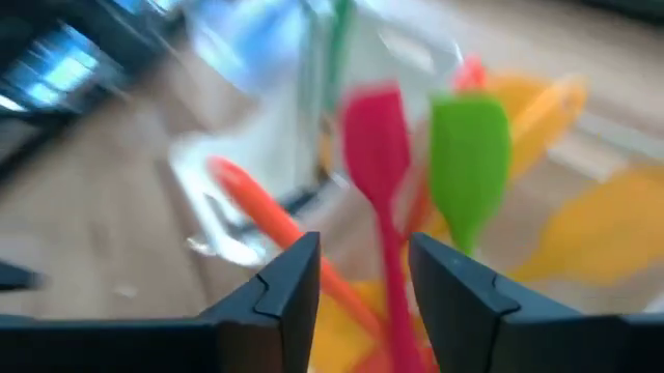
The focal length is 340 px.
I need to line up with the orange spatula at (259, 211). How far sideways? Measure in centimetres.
left: 5.1
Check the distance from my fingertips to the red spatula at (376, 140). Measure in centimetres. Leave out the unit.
6.9
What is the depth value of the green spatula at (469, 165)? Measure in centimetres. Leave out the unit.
14.4
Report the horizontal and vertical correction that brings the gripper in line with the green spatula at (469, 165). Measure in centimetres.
right: 4.6, up: 1.3
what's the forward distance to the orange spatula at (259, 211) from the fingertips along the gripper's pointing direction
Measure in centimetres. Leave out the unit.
6.4
